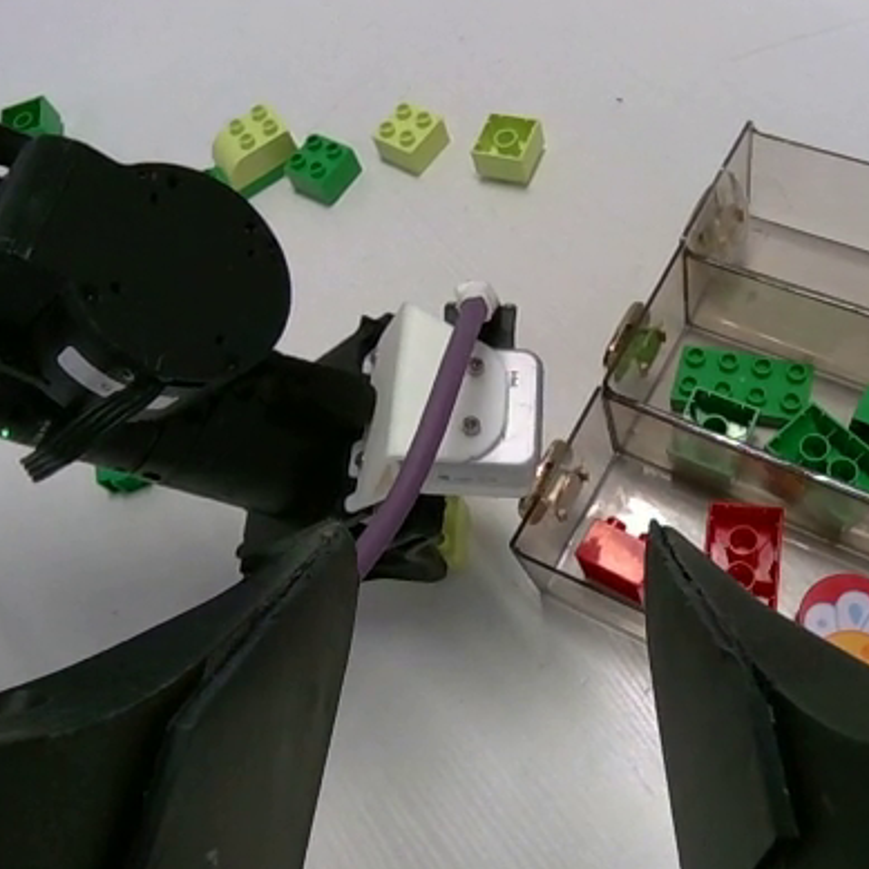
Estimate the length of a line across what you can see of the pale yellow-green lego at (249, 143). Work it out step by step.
Real size ≈ 3.7 cm
Edges: (235, 121), (270, 176)
Apparent size = √((270 − 235)² + (176 − 121)²) = 65 px
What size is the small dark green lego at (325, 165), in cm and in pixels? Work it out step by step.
Real size ≈ 3.8 cm
Edges: (301, 193), (343, 146)
Apparent size = √((343 − 301)² + (193 − 146)²) = 63 px
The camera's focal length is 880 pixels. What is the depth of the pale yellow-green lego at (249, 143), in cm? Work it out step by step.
Distance from the camera = focal length × real size / apparent size = 880 × 3.7 / 65 = 50.1 cm
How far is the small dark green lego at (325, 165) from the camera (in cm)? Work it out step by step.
Distance from the camera = focal length × real size / apparent size = 880 × 3.8 / 63 = 53.1 cm
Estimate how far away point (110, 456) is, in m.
0.274
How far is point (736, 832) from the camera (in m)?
0.083
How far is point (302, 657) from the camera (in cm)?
11.5
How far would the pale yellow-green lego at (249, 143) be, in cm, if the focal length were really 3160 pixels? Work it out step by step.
Distance from the camera = focal length × real size / apparent size = 3160 × 3.7 / 65 = 179.9 cm
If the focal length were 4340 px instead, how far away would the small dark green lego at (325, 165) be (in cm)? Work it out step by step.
Distance from the camera = focal length × real size / apparent size = 4340 × 3.8 / 63 = 261.8 cm
